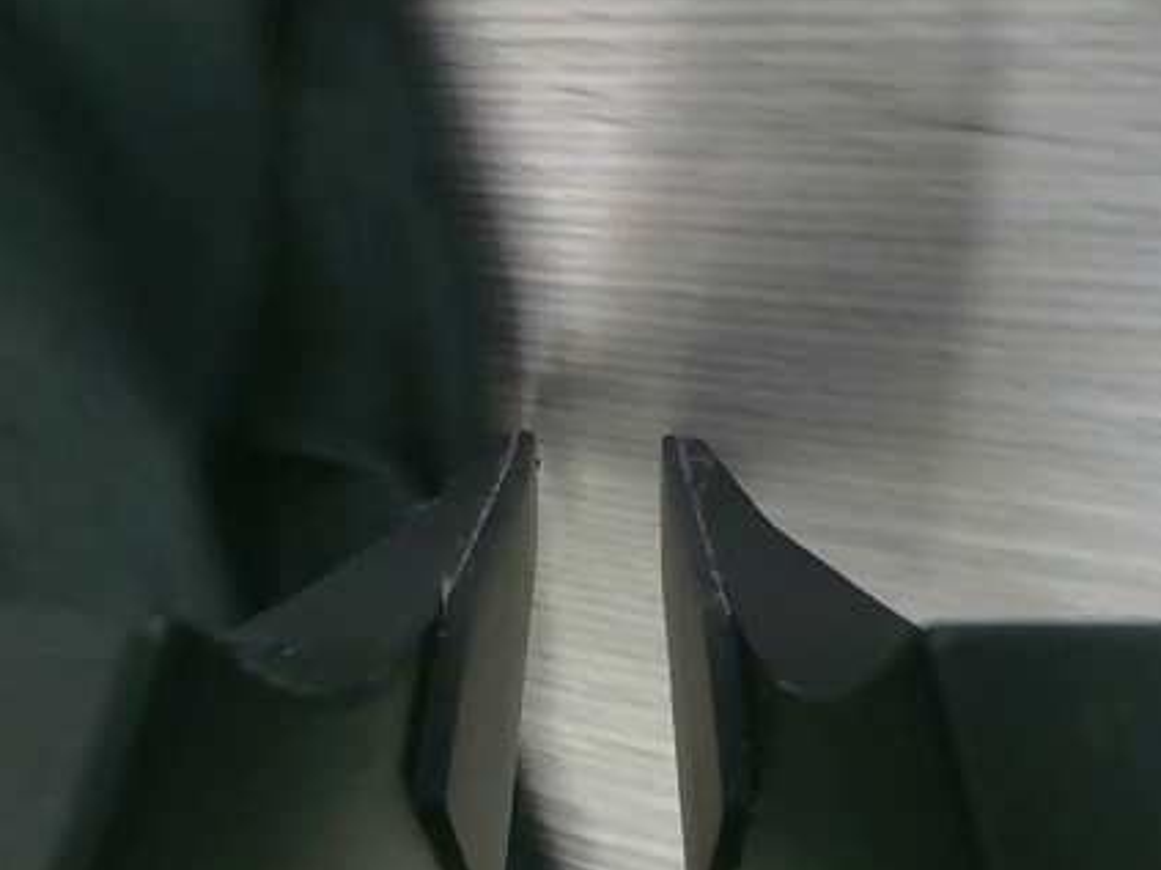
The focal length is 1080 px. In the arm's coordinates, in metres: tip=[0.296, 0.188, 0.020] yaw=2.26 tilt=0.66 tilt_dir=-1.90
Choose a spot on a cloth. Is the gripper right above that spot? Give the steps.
Cloth: at (111, 303)
Where the gripper would land: (609, 441)
Error right in the picture ≈ -0.062 m
Error up in the picture ≈ 0.020 m
Picture right, in the arm's axes = (cos(yaw), sin(yaw)) = (cos(2.26), sin(2.26)) = (-0.636, 0.772)
Picture up, in the arm's axes = (-sin(yaw), cos(yaw)) = (-0.772, -0.636)
Move = error right × picture right + error up × picture up = -0.062 × (-0.636, 0.772) + 0.020 × (-0.772, -0.636) = (0.024, -0.061) m
Goal = tip + move = (0.296, 0.188) + (0.024, -0.061) = (0.320, 0.127) m
Length of the move = √(0.024² + (-0.061)²) = 0.066 m
Lined up (within 0.02 m)? 0.066 ≥ 0.02, so no
